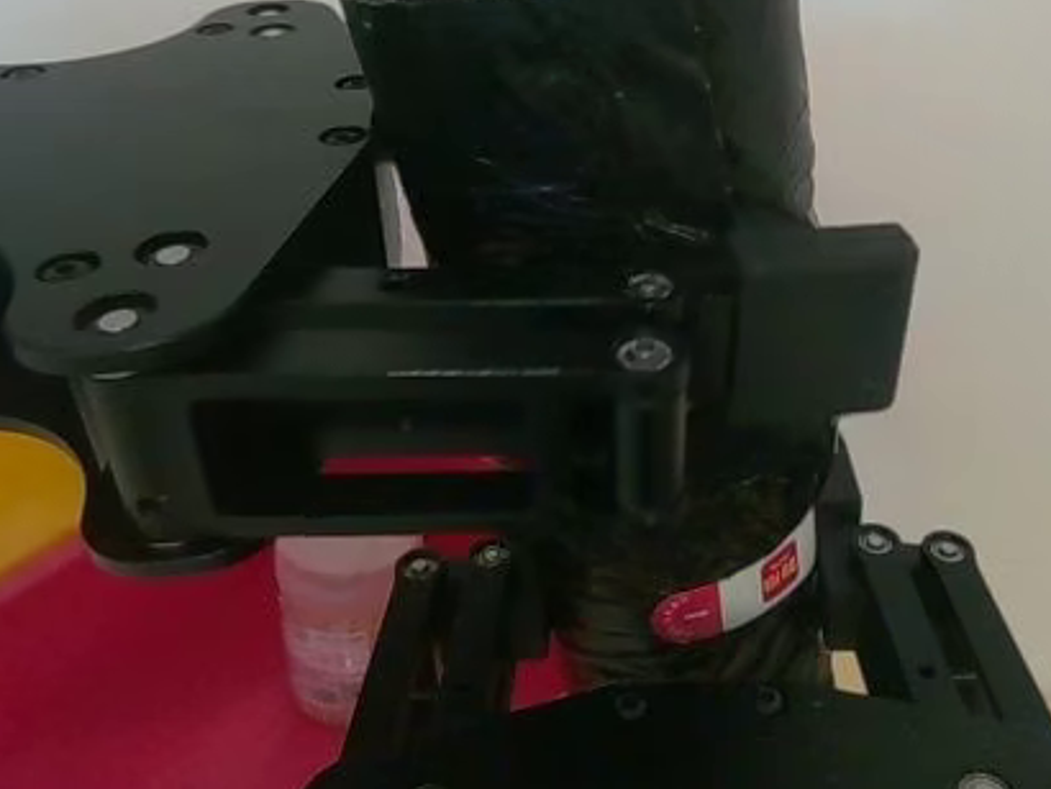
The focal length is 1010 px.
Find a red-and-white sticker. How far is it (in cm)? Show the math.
Position in the image: (742, 595)
Opposite edges: (659, 639), (815, 545)
Span in the image = √((815 - 659)² + (639 - 545)²) = 182 px
Real span ≈ 2.5 cm
Distance from the camera = focal length × real span / span in the image = 1010 × 2.5 / 182 = 13.9 cm
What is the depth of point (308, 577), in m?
0.330
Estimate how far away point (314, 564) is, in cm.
33.0
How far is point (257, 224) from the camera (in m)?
0.103
